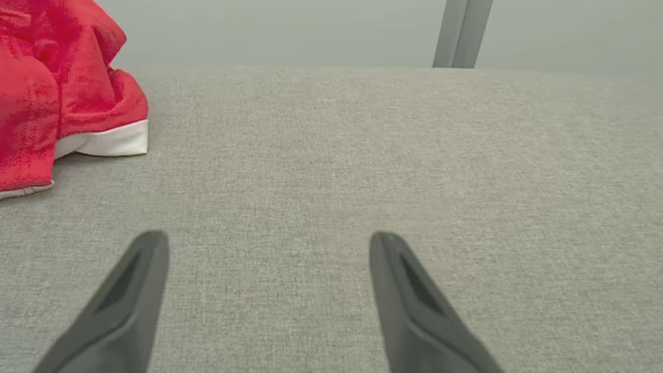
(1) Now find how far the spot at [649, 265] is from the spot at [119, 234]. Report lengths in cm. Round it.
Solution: 26 centimeters
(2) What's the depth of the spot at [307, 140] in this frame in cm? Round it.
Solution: 33 centimeters
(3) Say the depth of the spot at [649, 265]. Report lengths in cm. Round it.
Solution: 27 centimeters
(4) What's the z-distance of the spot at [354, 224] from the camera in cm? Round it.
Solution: 26 centimeters
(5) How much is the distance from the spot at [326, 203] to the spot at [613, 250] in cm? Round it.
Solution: 14 centimeters
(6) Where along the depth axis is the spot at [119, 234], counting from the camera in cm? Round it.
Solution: 24 centimeters
